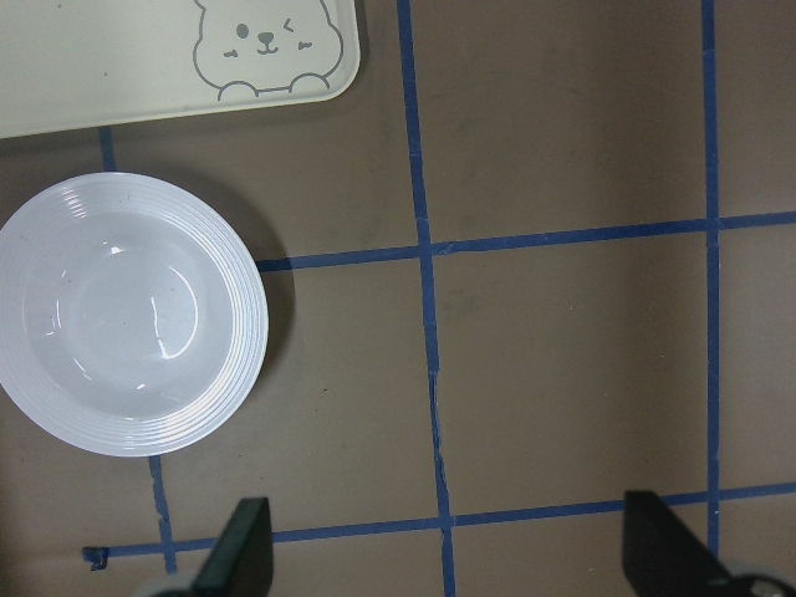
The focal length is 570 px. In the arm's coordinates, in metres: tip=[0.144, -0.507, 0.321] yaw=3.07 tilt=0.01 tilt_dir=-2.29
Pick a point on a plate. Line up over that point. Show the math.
Plate: pixel (133, 310)
Spot straight below the gripper: (414, 334)
Offset right in the picture ~ -0.229 m
Offset up in the picture ~ 0.027 m
Picture right, in the arm's axes = (cos(yaw), sin(yaw)) = (cos(3.07), sin(3.07)) = (-0.997, 0.072)
Picture up, in the arm's axes = (-sin(yaw), cos(yaw)) = (-0.072, -0.997)
Move = offset right * picture right + offset up * picture up = -0.229 * (-0.997, 0.072) + 0.027 * (-0.072, -0.997) = (0.226, -0.043) m
New position = tip + move = (0.144, -0.507) + (0.226, -0.043) = (0.370, -0.550) m
Distance to move = sqrt(0.226**2 + (-0.043)**2) = 0.230 m
Already lined up (within 0.02 m)? 0.230 >= 0.02, so no
